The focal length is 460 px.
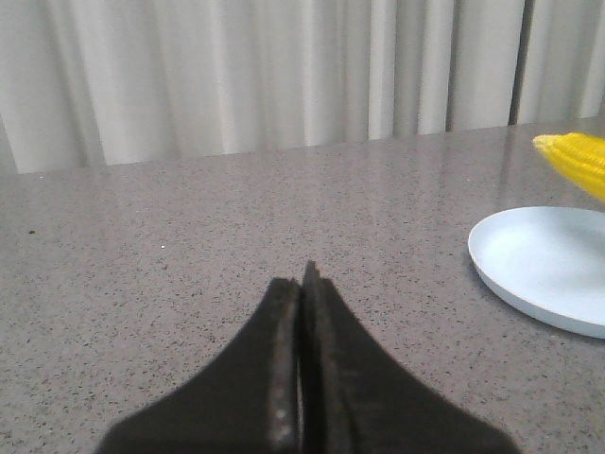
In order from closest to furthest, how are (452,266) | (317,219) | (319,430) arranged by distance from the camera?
(319,430) < (452,266) < (317,219)

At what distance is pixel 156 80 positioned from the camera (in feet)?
2.288

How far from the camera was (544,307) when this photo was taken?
335 mm

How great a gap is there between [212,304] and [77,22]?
47.5 centimetres

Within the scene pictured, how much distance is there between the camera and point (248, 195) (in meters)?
0.594

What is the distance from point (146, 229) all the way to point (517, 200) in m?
0.425

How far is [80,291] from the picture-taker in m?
0.419

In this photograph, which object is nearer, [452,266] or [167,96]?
[452,266]

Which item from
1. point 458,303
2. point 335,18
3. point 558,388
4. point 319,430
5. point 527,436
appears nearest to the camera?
point 319,430

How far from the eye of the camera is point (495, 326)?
0.348 m

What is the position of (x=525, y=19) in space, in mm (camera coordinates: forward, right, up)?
(743, 352, 296)

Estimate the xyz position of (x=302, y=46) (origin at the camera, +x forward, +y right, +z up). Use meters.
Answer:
(0.697, -0.002, 0.238)

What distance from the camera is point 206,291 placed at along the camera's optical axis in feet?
1.341

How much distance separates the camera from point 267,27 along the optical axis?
0.695 metres

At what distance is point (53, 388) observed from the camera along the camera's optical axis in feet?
1.043

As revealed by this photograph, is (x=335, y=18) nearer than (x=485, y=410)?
No

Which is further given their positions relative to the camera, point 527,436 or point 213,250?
point 213,250

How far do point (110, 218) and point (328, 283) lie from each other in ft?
1.636

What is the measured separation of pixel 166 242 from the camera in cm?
49.1

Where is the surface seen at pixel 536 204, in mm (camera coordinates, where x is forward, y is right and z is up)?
(527, 263, 1)

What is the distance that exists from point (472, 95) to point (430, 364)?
0.586m

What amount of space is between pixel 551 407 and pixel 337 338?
0.854ft

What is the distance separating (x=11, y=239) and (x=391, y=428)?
0.564m
